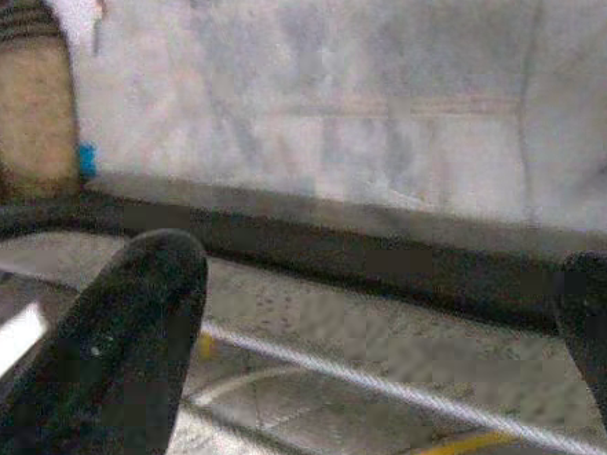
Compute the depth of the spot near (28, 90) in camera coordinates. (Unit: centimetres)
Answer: 97.4 cm
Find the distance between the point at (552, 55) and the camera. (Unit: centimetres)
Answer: 57.5 cm
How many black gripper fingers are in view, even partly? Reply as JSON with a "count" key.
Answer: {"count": 2}
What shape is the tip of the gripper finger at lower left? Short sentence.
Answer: The fingertip is rounded.
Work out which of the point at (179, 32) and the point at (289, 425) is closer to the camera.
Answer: the point at (289, 425)
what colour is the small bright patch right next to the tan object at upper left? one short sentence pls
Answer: The small patch is bright blue.
